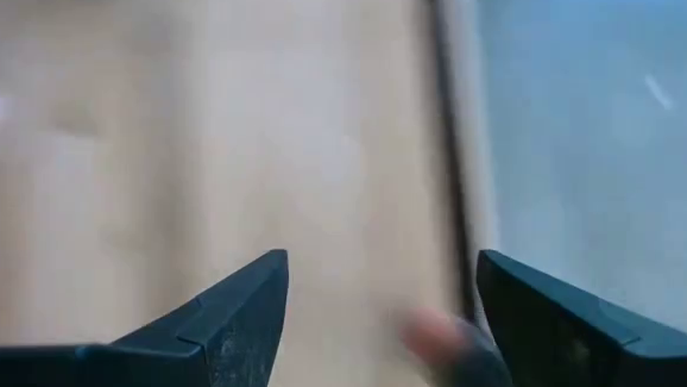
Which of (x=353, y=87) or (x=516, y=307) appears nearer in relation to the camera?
(x=516, y=307)

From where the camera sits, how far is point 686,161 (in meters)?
0.41

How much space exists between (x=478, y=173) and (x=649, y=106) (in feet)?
0.83

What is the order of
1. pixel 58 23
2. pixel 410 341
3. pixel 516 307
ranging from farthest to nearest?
pixel 58 23 → pixel 410 341 → pixel 516 307

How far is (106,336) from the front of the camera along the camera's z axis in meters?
0.32

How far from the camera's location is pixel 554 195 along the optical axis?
392mm

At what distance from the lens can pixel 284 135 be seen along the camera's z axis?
311 mm

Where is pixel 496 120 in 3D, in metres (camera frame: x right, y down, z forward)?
(0.154, -0.073, 0.384)

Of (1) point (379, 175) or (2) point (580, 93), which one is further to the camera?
(2) point (580, 93)

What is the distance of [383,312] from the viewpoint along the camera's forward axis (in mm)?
301

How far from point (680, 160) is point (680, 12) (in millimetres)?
174

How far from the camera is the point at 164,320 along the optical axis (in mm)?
65

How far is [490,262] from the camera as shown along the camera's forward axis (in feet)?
0.32

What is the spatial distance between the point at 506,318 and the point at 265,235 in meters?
0.23

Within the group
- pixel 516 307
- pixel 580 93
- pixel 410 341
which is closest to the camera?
pixel 516 307

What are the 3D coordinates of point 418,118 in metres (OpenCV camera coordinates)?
(0.064, -0.063, 0.325)

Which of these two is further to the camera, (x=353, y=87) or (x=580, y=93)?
(x=580, y=93)

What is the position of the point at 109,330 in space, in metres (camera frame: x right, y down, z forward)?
(-0.195, 0.114, 0.318)

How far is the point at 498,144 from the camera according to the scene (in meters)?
0.38

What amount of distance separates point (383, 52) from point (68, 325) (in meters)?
0.35

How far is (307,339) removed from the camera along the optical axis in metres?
0.29

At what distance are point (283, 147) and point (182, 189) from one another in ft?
0.34

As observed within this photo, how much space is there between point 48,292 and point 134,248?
75 millimetres
